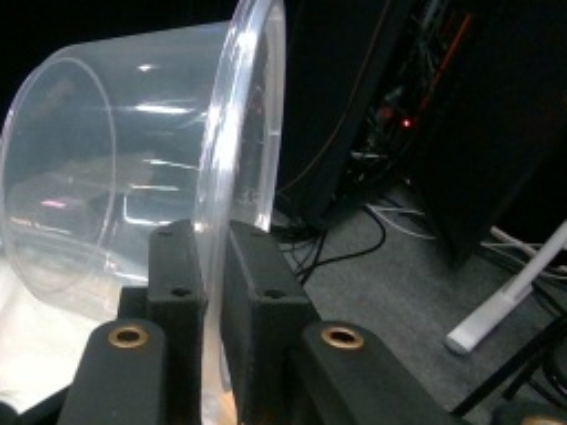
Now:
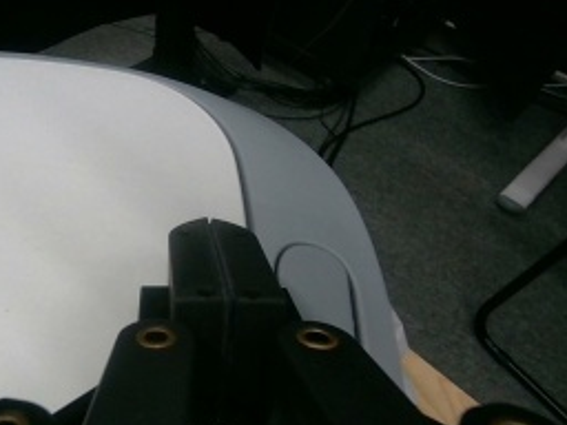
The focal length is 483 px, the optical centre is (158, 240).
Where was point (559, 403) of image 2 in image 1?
out of view
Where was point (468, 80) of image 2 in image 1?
[424, 232]
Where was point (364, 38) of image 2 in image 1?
[329, 189]
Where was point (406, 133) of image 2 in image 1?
[366, 273]
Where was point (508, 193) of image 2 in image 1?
[454, 336]
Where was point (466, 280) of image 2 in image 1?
hidden
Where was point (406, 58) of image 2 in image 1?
[370, 207]
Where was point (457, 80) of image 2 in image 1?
[414, 231]
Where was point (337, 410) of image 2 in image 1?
on the gripper
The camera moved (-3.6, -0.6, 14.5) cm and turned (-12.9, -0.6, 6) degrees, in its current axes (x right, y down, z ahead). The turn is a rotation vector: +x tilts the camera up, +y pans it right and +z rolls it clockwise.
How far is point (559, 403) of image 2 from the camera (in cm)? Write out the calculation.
In image 1: out of view, so can't triangulate
Estimated depth: about 96.5 cm
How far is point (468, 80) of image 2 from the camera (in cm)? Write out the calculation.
In image 1: (424, 232)
Lens distortion: small
Without the rotation = (424, 232) rotated by (12.9, 0.6, -6) degrees = (432, 91)
Disparity in x = 432 - 468 = -36 px
Pixels from centre = 432 - 158 = 274 px
Depth = (focal length * move right - pixels from centre * move ahead) / disparity = (483 * (-3.6) - 274 * 14.5) / (-36) = (-1738.8 - 3973) / (-36) = -5711.8 / (-36) = 158.7 cm
